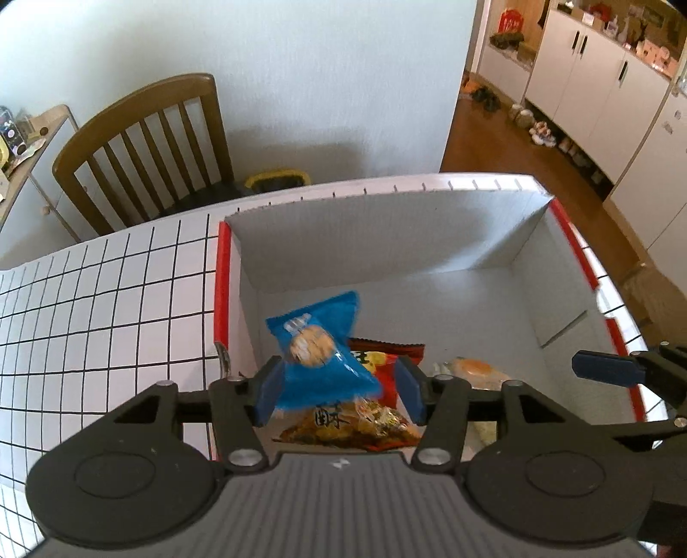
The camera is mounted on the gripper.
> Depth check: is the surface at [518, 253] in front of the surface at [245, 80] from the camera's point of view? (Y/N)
Y
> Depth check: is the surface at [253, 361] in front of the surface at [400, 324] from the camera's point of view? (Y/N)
Y
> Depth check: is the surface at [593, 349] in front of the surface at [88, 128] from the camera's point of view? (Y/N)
Y
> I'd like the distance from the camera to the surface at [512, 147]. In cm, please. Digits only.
170.6
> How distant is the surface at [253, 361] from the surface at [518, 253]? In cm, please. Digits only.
27.4
